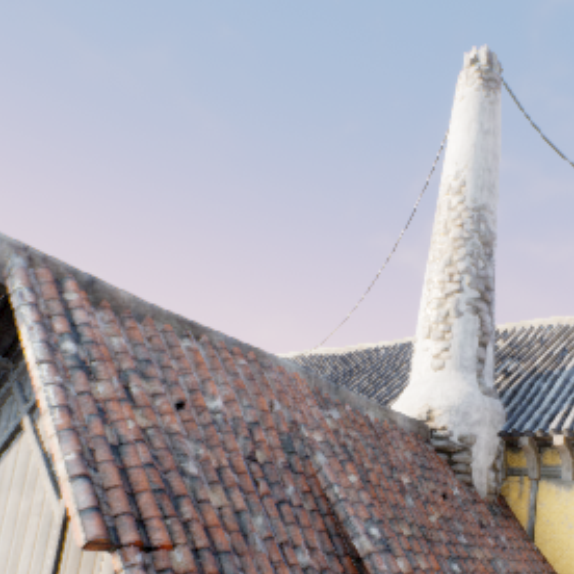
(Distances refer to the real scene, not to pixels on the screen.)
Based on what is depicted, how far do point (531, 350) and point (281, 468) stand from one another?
7.36 metres

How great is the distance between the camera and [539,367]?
1054 cm

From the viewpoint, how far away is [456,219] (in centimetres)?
1007

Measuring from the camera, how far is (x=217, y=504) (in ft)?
14.4

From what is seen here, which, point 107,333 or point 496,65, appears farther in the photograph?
point 496,65

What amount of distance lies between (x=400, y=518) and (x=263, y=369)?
2.01m

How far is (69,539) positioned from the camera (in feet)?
13.9

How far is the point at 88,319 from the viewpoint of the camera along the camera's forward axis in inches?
200

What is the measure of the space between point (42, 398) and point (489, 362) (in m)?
6.67

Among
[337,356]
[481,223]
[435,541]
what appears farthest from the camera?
[337,356]

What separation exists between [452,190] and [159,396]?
22.2 ft

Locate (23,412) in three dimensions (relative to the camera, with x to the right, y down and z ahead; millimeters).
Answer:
(-1845, 948, 5109)

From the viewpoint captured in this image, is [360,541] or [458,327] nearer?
[360,541]

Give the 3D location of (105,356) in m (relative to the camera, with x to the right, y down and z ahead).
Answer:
(-1.22, 0.52, 4.91)

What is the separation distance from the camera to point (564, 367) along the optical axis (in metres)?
10.1

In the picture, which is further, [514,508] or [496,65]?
[496,65]

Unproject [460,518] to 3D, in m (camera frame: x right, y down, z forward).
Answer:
(2.04, 2.74, 7.35)

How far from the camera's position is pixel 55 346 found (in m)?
4.62

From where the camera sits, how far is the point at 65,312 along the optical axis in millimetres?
5037

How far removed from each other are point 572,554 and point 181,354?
5770mm

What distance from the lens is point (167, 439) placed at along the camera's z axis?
15.2ft

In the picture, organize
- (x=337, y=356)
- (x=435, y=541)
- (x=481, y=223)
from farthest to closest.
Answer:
1. (x=337, y=356)
2. (x=481, y=223)
3. (x=435, y=541)

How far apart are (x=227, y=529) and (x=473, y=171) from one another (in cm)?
764
